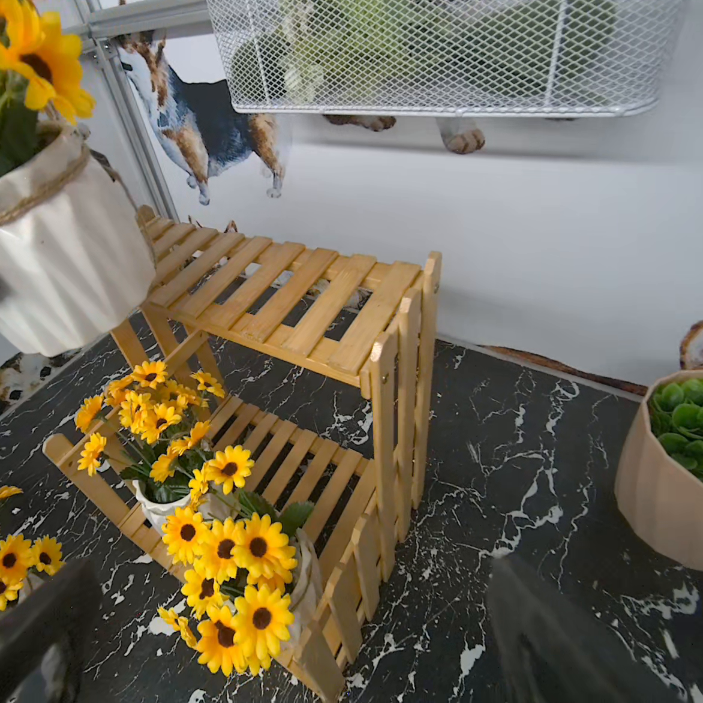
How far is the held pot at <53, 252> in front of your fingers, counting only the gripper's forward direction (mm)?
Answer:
Measured along the approach axis, the fingertips are short of the held pot at <53, 252> by 122 mm.
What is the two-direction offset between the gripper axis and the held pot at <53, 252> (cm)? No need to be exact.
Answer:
Aligning the claw with the held pot at <53, 252> in gripper coordinates takes 11 cm left and 4 cm up.
